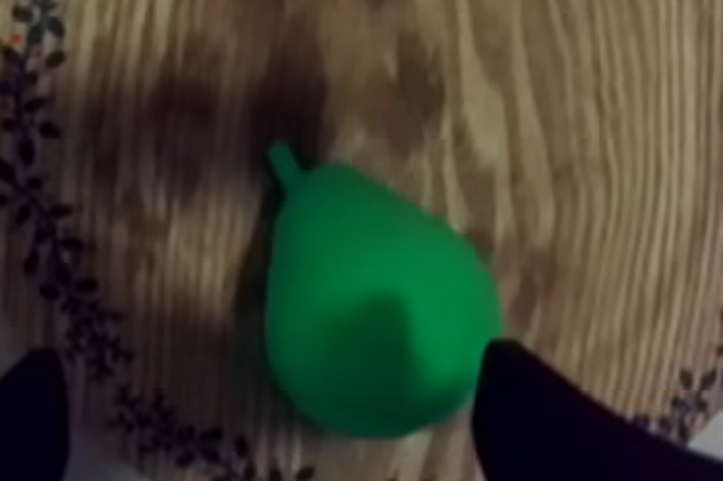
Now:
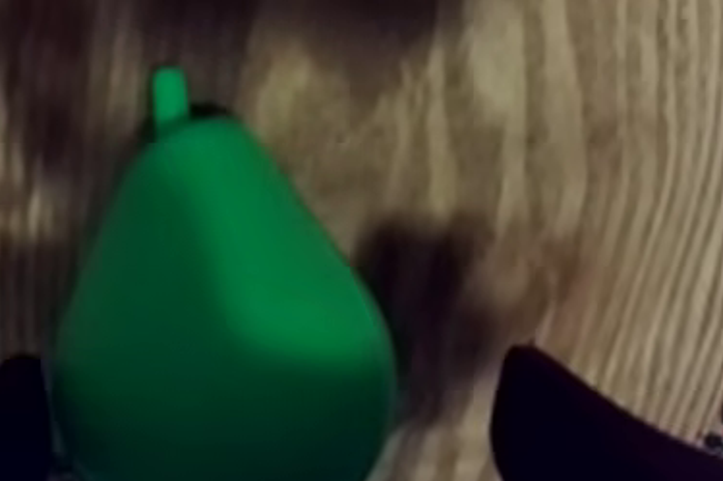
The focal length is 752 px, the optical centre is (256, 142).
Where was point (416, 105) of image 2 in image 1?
[435, 157]
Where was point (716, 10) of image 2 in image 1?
[637, 81]
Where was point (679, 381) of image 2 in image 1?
[643, 355]
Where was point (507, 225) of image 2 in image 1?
[502, 240]
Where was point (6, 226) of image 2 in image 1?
[150, 248]
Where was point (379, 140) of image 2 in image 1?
[411, 181]
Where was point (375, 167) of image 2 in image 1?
[409, 199]
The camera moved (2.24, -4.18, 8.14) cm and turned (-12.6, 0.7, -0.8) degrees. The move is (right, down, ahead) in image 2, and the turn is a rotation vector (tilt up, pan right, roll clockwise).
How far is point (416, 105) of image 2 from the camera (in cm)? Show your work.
Same point in image 1: (435, 157)
Lens distortion: small
With the camera's turn undone = (435, 157) rotated by (12.6, -0.7, 0.8) degrees = (430, -8)
Disparity in y = -8 − 105 = -113 px
Pixels from centre = -8 − 142 = -150 px
Depth = (focal length × move down − pixels from centre × move ahead) / disparity = (752 × (-4.18) − (-150) × 8.14) / (-113) = (-3143.36 − (-1221)) / (-113) = -1922.36 / (-113) = 17.0 cm
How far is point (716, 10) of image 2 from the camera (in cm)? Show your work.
Same point in image 1: (637, 81)
Lens distortion: too large to triangulate
Estimated depth ≈ 16.5 cm
